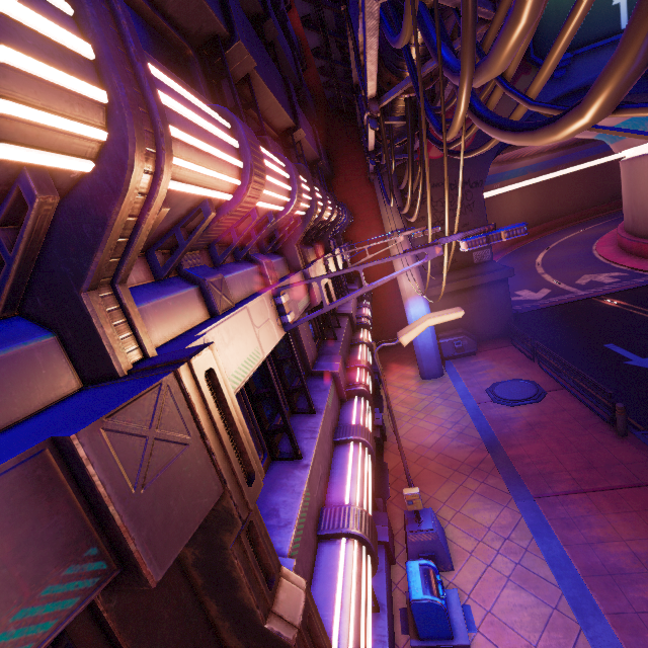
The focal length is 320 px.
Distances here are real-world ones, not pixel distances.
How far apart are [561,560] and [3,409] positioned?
10137 millimetres

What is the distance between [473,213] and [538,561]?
15873 millimetres

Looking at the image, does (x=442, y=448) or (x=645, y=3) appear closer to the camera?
(x=645, y=3)

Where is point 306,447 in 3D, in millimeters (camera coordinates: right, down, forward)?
(-258, 1789, 4711)

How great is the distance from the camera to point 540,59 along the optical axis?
587 inches

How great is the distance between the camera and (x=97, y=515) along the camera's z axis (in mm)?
1303

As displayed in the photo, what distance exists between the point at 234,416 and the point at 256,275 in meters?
3.11

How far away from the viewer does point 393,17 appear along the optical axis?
5.01 m

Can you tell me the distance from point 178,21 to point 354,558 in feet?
24.5

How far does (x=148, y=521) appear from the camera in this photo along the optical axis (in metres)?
1.37

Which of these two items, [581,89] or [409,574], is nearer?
[409,574]

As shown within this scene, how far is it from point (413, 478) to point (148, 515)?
10.9 m

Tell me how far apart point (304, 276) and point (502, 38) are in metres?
4.49

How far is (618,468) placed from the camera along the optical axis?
8.99 meters

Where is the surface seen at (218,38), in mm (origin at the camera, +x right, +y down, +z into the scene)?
(-1712, -4611, 5242)

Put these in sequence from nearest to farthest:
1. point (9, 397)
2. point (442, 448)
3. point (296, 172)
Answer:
point (9, 397) → point (296, 172) → point (442, 448)

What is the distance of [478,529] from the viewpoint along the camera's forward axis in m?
8.47

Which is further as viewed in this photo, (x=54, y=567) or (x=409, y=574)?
(x=409, y=574)

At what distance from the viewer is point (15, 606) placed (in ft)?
3.56

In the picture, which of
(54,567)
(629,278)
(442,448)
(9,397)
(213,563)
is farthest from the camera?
(629,278)

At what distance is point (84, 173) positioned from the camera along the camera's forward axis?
1.50 metres

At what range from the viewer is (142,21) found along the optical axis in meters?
4.20

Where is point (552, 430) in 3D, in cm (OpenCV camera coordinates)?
(775, 362, 1099)
